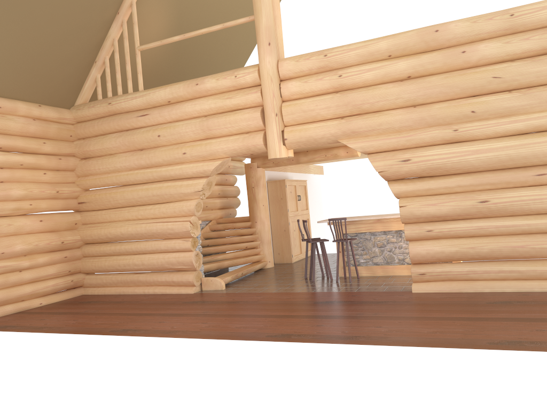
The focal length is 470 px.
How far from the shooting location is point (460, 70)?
7.90 m

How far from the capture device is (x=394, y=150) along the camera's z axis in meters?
8.37

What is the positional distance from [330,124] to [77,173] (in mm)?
6272

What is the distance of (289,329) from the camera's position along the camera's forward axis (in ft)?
21.2

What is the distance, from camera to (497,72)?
7.52 m

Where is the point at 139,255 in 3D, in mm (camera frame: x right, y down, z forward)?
(-3004, 1141, 10593)

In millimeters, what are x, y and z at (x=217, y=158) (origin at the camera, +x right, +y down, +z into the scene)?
(-1163, -964, 9775)

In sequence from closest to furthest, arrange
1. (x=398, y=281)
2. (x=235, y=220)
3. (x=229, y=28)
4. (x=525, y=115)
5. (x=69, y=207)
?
1. (x=525, y=115)
2. (x=398, y=281)
3. (x=69, y=207)
4. (x=235, y=220)
5. (x=229, y=28)

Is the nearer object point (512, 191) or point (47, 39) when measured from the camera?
point (512, 191)

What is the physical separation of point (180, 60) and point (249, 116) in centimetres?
514

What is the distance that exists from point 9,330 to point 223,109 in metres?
5.58

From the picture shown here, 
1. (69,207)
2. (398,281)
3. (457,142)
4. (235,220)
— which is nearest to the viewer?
(457,142)

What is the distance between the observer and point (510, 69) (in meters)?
7.45

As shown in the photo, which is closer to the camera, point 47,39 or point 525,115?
point 525,115

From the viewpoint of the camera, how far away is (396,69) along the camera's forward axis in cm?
822

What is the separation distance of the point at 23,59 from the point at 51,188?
274cm

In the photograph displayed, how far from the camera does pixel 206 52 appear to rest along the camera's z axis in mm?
14048

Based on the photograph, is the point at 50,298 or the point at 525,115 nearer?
the point at 525,115

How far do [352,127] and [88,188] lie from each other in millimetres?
6500

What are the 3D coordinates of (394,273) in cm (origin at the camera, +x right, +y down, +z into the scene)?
(254, 144, 995)

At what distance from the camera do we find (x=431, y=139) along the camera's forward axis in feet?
26.3

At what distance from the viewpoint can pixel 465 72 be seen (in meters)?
7.76

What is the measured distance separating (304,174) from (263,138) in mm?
7728
